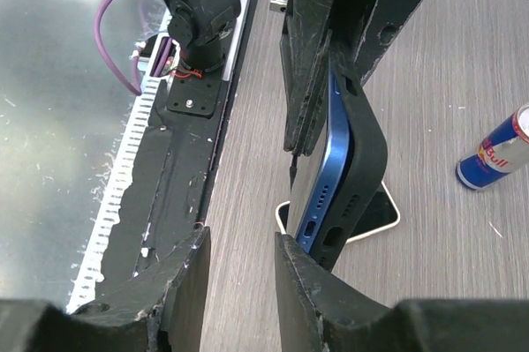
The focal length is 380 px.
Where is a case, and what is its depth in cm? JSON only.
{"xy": [363, 156], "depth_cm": 12.5}
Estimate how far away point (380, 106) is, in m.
0.562
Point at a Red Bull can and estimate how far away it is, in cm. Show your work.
Pixel: (512, 146)
Edge pixels: (498, 126), (522, 166)
Apparent span = √((522 − 498)² + (166 − 126)²) = 47 px
Physical span ≈ 5.4 cm
Depth = focal length × physical span ÷ apparent span = 380 × 5.4 ÷ 47 = 43.7 cm
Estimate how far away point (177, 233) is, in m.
0.490
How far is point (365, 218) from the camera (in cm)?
48.9
